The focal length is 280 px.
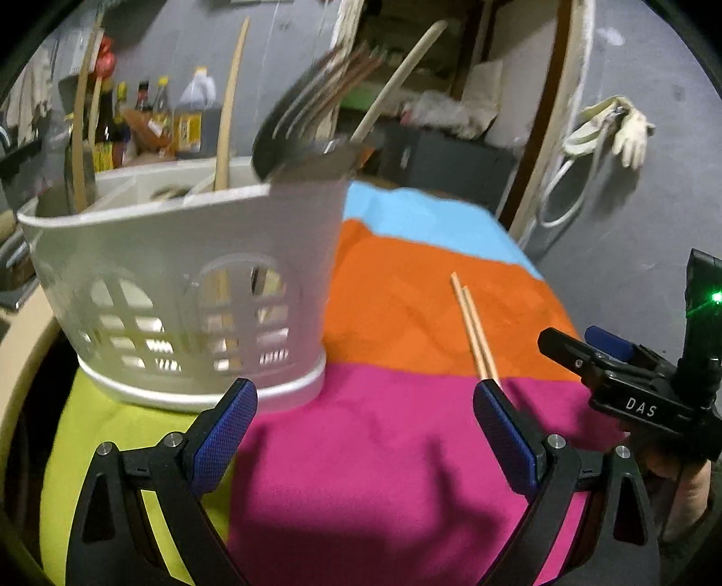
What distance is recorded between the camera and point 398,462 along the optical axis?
5.56 inches

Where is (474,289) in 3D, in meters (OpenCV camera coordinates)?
(0.124, -0.016, 0.291)

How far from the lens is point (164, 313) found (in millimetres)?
89

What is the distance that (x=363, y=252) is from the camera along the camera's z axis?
0.946 feet

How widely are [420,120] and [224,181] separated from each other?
120.5 centimetres

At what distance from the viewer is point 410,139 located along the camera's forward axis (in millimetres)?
1028

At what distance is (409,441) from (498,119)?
1.623 metres

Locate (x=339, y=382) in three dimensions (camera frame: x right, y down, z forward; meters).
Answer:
(-0.015, 0.052, 0.177)

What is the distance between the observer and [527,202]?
78.3 centimetres

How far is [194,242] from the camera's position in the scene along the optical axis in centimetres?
7.6

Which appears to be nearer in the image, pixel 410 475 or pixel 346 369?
pixel 410 475

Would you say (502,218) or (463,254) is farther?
(502,218)

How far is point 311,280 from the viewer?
0.377ft

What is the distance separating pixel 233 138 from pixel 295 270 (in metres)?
0.717

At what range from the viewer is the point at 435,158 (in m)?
1.000

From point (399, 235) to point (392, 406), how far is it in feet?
0.747

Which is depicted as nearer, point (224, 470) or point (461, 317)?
point (224, 470)
